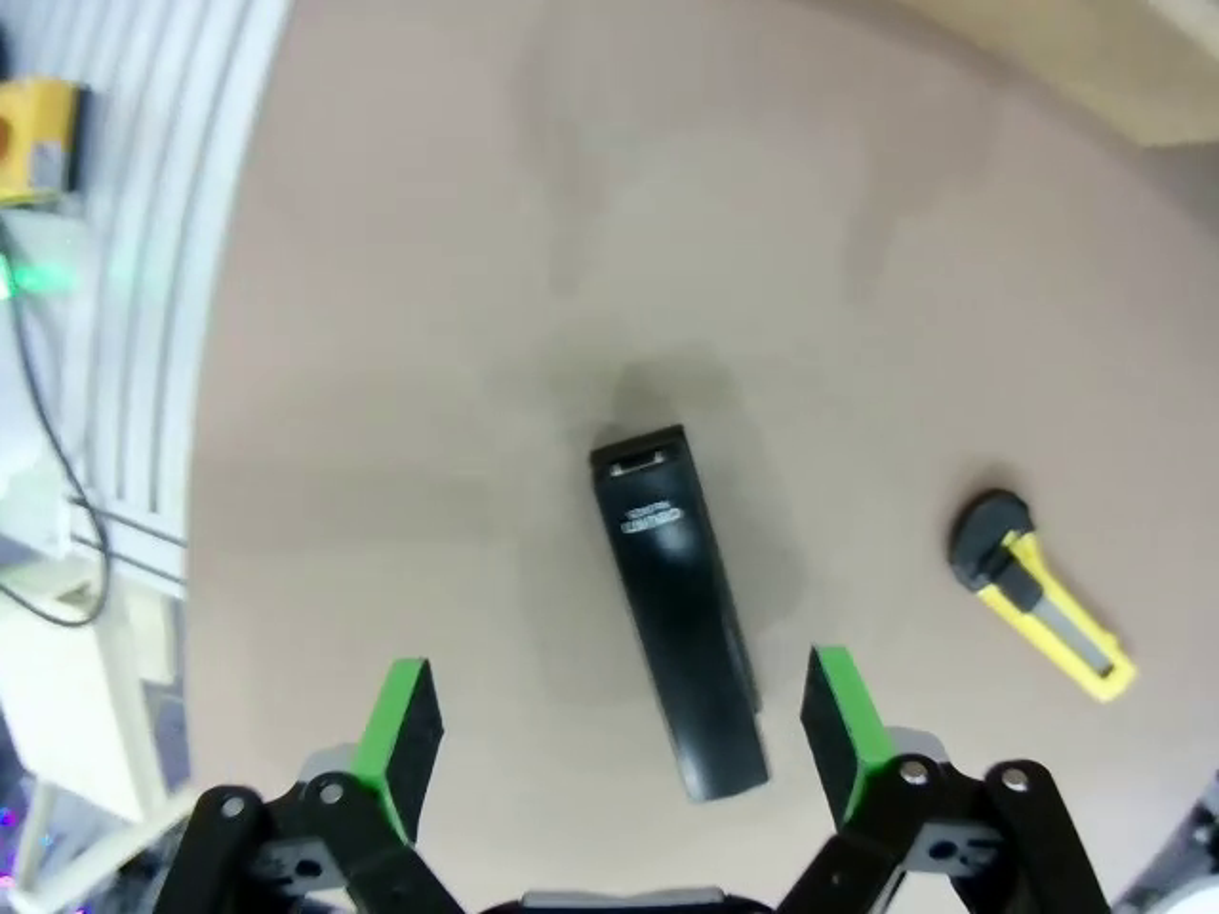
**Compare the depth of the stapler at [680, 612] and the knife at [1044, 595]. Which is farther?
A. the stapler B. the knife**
B

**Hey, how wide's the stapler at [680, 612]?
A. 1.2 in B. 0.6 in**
A

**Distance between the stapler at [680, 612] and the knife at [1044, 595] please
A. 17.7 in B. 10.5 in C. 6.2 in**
C

